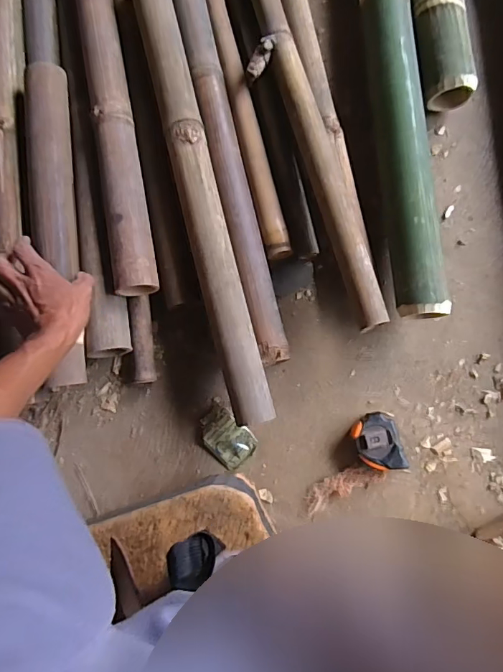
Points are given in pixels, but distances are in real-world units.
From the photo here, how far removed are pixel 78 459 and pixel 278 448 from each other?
26.3 cm

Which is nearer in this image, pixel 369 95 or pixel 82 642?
pixel 82 642

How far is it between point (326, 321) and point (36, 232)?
1.230ft

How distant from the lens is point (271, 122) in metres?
0.60

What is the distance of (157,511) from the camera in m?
0.50

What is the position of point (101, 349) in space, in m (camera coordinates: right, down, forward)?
(-0.177, 0.015, 0.543)

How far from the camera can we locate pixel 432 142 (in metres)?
0.61

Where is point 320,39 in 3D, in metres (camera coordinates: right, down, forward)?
(0.097, -0.416, 0.625)

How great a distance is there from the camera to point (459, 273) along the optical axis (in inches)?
23.52

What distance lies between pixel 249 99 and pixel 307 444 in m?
0.46

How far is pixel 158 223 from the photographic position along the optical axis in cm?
57.4

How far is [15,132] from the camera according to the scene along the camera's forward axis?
1.809 ft

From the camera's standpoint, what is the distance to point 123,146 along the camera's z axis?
1.810ft

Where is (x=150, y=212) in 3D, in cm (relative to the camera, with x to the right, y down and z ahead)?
(-12.8, -15.6, 57.2)

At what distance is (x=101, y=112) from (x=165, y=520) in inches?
18.88

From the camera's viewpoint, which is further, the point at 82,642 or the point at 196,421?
the point at 196,421

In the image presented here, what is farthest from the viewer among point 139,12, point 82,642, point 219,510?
point 139,12

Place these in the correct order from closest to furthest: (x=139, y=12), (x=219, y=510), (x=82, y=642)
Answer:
1. (x=82, y=642)
2. (x=219, y=510)
3. (x=139, y=12)

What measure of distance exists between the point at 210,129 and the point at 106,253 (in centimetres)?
20.6

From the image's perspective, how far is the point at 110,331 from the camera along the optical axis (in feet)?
1.81

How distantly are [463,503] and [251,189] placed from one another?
0.47 metres

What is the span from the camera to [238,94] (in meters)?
0.60

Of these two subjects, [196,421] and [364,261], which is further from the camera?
[196,421]
